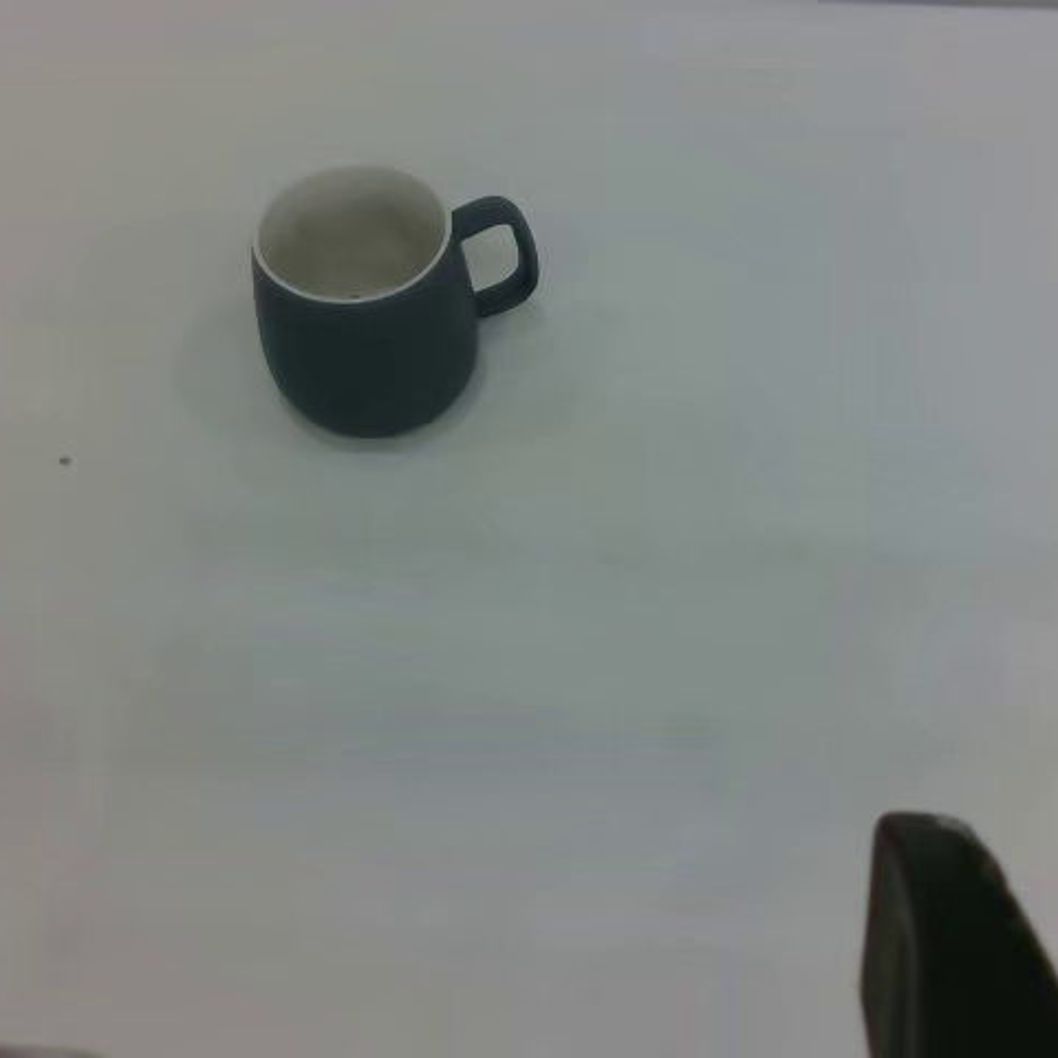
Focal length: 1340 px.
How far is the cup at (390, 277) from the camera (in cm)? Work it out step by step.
True size ≈ 11.0 cm
Opposite edges: (350, 436), (416, 180)
Size in the image = √((416 − 350)² + (436 − 180)²) = 264 px
Distance = focal length × true size ÷ size in the image = 1340 × 11.0 ÷ 264 = 55.8 cm
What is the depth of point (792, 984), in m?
0.46
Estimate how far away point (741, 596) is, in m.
0.53
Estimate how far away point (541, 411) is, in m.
0.59
